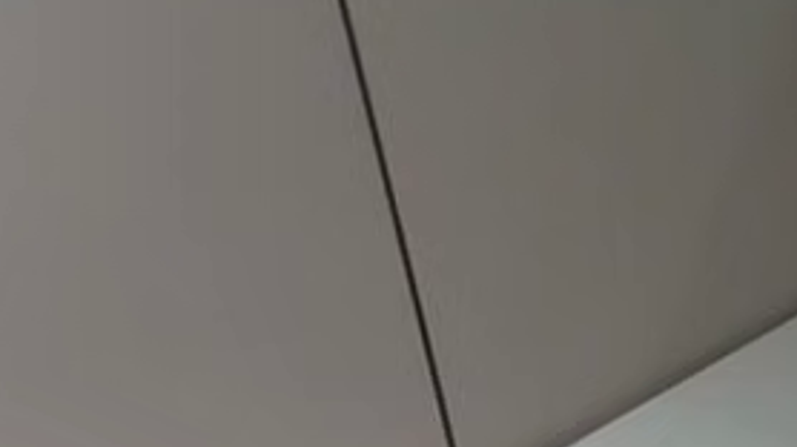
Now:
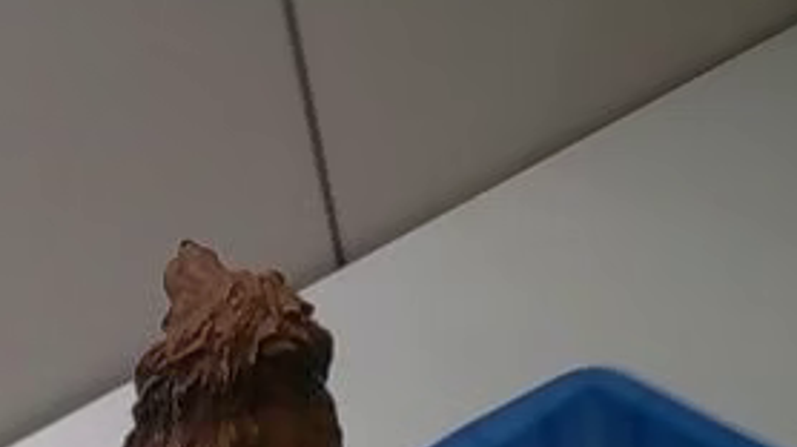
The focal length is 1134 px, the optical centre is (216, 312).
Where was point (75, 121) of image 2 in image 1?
[207, 377]
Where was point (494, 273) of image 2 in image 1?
out of view
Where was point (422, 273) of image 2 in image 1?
out of view
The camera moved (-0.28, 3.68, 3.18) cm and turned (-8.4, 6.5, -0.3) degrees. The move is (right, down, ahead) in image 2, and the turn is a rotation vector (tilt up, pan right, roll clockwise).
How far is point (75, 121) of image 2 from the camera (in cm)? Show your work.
In image 1: (207, 377)
Lens distortion: small
Corrected for the turn = (207, 377) rotated by (8.4, -6.5, 0.3) degrees = (77, 210)
Shift in y = 210 - 121 = 89 px
Pixels from centre = 210 - 312 = -102 px
Depth = (focal length × move down - pixels from centre × move ahead) / shift = (1134 × 3.68 - (-102) × 3.18) / 89 = (4173.12 - (-324.36)) / 89 = 4497.48 / 89 = 50.5 cm
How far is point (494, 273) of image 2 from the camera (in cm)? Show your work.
In image 1: out of view, so can't triangulate
Depth ≈ 55.7 cm
